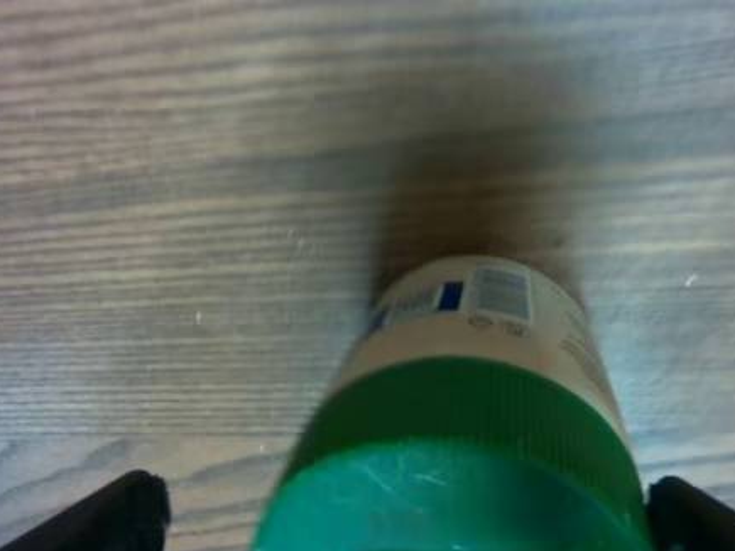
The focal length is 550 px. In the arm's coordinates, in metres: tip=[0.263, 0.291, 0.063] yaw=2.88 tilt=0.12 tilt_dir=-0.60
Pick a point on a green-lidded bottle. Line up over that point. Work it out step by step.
Green-lidded bottle: pixel (458, 504)
Spot straight below the gripper: (416, 503)
Error right in the image ≈ 0.008 m
Error up in the image ≈ 0.013 m
Image right, in the arm's axes = (cos(yaw), sin(yaw)) = (cos(2.88), sin(2.88)) = (-0.966, 0.259)
Image up, in the arm's axes = (-sin(yaw), cos(yaw)) = (-0.259, -0.966)
Move = error right * image right + error up * image up = 0.008 * (-0.966, 0.259) + 0.013 * (-0.259, -0.966) = (-0.011, -0.010) m
Goal = tip + move = (0.263, 0.291) + (-0.011, -0.010) = (0.252, 0.281) m
Length of the move = sqrt((-0.011)^2 + (-0.010)^2) = 0.015 m
Lined up before moving (within 0.02 m)? 0.015 < 0.02, so yes
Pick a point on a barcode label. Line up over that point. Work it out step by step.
Barcode label: pixel (502, 298)
Spot straight below the gripper: (416, 503)
Error right in the image ≈ 0.015 m
Error up in the image ≈ 0.023 m
Image right, in the arm's axes = (cos(yaw), sin(yaw)) = (cos(2.88), sin(2.88)) = (-0.966, 0.259)
Image up, in the arm's axes = (-sin(yaw), cos(yaw)) = (-0.259, -0.966)
Move = error right * image right + error up * image up = 0.015 * (-0.966, 0.259) + 0.023 * (-0.259, -0.966) = (-0.020, -0.018) m
Goal = tip + move = (0.263, 0.291) + (-0.020, -0.018) = (0.243, 0.273) m
Length of the move = sqrt((-0.020)^2 + (-0.018)^2) = 0.027 m
Lined up before moving (within 0.02 m)? 0.027 >= 0.02, so no
